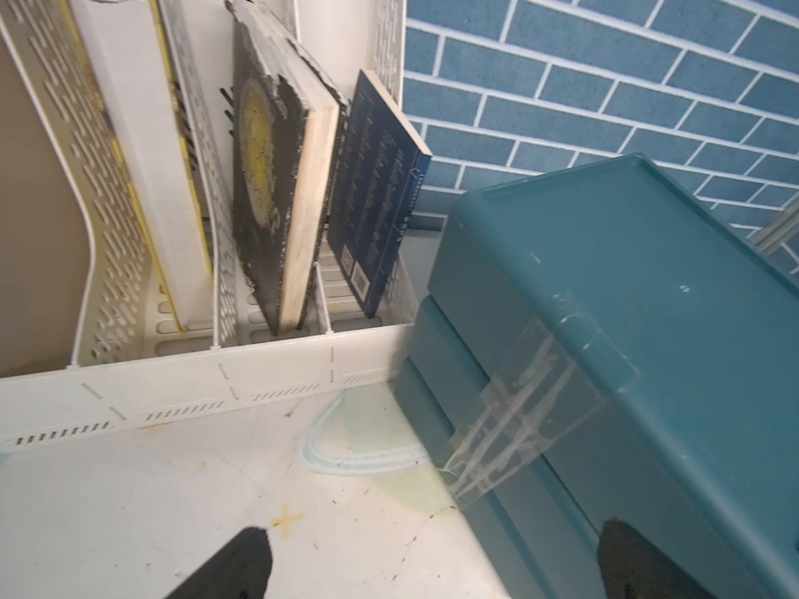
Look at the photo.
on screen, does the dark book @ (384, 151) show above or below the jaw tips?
In the photo, the dark book @ (384, 151) is above the jaw tips.
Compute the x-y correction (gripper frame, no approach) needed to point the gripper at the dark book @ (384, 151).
It's 0.045 metres left and 0.078 metres up in the gripper's frame.
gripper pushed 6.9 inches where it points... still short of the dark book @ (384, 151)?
yes
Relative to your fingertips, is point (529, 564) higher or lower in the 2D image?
In the 2D image, point (529, 564) appears lower than the fingertips.
